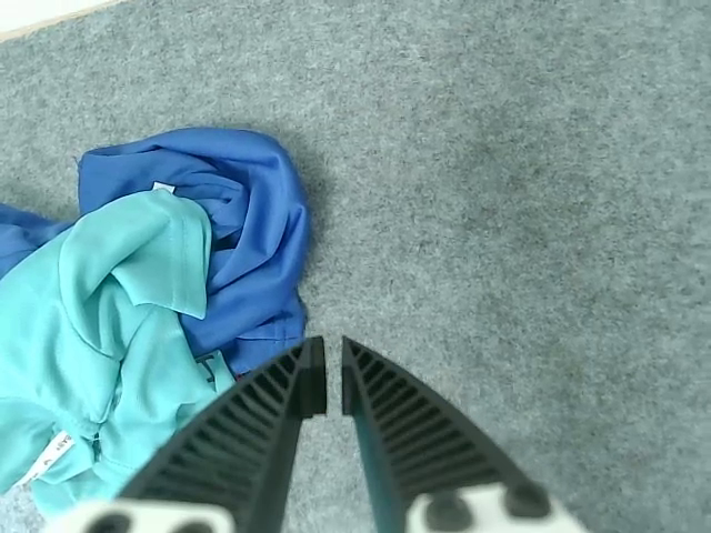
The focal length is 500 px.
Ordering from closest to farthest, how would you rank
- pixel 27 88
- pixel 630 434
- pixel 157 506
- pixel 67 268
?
pixel 157 506
pixel 67 268
pixel 630 434
pixel 27 88

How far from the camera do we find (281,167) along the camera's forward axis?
0.28 m

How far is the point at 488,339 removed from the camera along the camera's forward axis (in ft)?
0.94

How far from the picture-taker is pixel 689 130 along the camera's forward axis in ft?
0.94

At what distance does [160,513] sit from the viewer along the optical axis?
0.07 meters

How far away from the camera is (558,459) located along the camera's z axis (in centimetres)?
27.6

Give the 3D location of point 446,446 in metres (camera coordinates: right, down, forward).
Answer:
(0.016, 0.031, 0.088)

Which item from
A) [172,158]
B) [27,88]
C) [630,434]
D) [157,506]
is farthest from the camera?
[27,88]

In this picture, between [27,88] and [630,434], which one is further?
[27,88]

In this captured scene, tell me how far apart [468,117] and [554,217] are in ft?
0.26

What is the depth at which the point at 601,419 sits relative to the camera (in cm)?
27.5

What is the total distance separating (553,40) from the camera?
11.89 inches

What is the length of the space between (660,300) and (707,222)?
5.1 centimetres

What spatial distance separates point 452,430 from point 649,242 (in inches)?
9.62

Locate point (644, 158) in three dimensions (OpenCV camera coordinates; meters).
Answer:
(0.166, -0.063, 0.288)

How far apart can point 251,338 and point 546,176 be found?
194mm

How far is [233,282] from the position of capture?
27.0 cm

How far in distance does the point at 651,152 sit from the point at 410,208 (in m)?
0.14

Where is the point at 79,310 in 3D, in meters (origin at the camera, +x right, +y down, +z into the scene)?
(-0.127, 0.020, 0.233)

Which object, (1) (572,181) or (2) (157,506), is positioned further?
(1) (572,181)

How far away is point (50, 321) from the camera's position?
0.24m

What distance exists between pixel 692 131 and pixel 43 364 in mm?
364

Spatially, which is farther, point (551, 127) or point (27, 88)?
point (27, 88)
